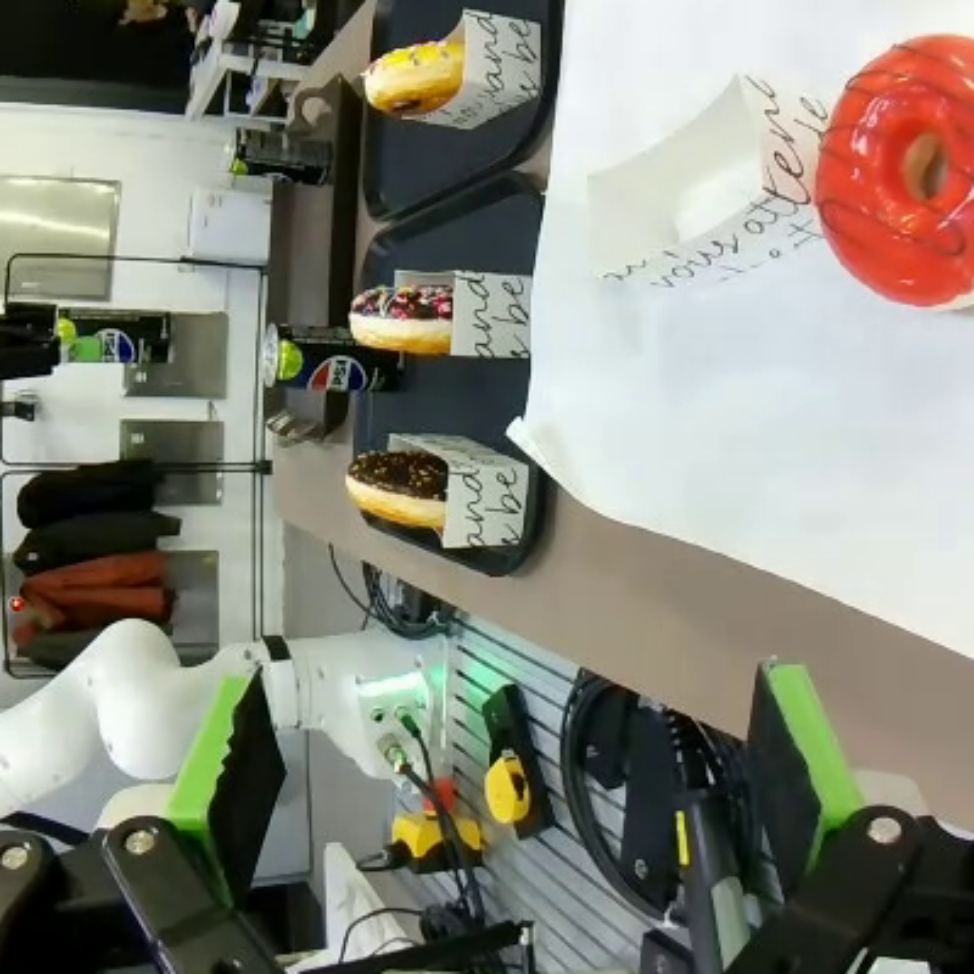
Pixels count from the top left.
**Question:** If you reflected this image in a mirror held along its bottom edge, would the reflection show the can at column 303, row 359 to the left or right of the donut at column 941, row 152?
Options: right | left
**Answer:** left

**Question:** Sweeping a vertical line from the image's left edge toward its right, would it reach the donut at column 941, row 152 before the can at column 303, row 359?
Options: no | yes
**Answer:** no

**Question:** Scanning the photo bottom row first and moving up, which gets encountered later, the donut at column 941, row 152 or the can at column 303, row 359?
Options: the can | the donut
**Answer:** the donut

